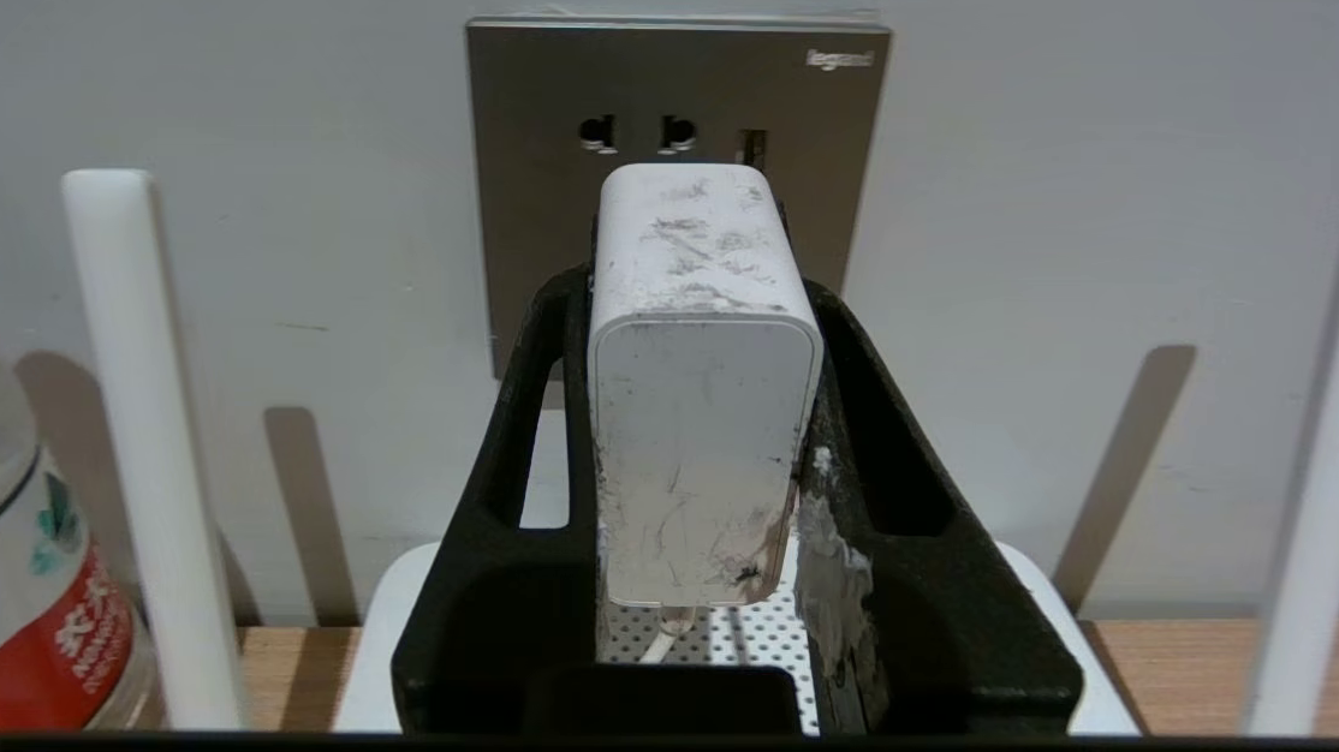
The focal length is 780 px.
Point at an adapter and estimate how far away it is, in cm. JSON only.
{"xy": [697, 393], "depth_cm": 9.9}
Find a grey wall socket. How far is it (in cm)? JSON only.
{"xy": [679, 91], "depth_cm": 16.7}
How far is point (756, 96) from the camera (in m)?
0.17
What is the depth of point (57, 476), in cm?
16.1
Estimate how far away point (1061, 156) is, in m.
0.18
